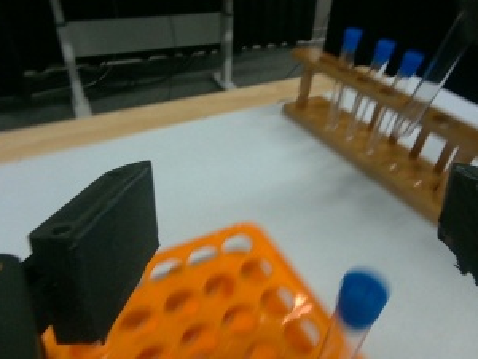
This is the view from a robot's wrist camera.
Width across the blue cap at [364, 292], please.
About 1.4 centimeters
